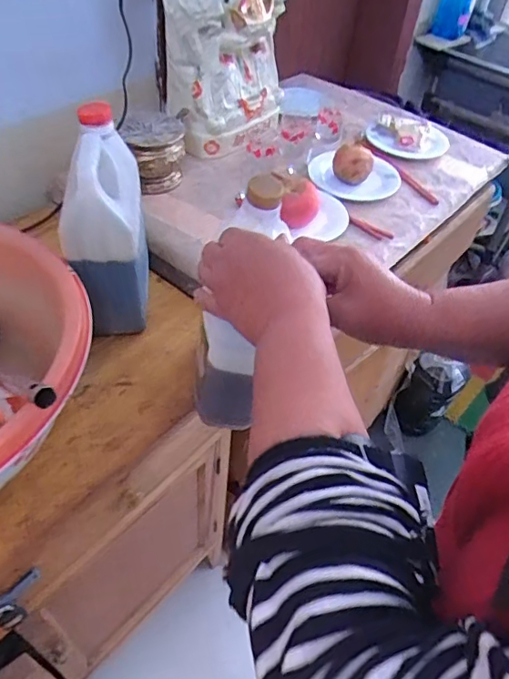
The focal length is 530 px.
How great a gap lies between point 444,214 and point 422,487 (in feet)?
2.22

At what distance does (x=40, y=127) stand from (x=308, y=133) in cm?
49.7

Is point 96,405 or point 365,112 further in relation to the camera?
point 365,112

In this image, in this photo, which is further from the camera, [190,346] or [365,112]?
[365,112]

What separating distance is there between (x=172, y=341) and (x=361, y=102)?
2.366ft

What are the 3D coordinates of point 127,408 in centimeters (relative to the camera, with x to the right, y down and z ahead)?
(-14.8, 8.0, 61.4)

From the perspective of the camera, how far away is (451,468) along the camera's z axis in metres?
1.61

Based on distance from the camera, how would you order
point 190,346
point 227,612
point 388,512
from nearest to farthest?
point 388,512 < point 190,346 < point 227,612

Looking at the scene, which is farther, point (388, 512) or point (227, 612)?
point (227, 612)

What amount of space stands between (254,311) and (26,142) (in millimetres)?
517

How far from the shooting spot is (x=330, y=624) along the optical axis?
0.19 m

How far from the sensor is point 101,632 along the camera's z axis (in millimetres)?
941

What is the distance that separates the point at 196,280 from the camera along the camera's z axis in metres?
0.81

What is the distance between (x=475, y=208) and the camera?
1001 mm

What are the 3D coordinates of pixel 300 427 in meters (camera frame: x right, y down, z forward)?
(0.024, 0.046, 0.276)

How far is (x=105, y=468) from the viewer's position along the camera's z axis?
21.77 inches

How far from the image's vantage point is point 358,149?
2.790ft

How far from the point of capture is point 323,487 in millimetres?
238

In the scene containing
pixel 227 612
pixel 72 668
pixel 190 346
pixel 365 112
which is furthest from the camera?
pixel 227 612

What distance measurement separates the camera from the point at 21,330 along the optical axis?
2.068ft

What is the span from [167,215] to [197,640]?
0.98 metres

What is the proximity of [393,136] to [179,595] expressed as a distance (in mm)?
1105

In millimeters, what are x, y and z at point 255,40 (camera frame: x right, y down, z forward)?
(1, -477, 855)
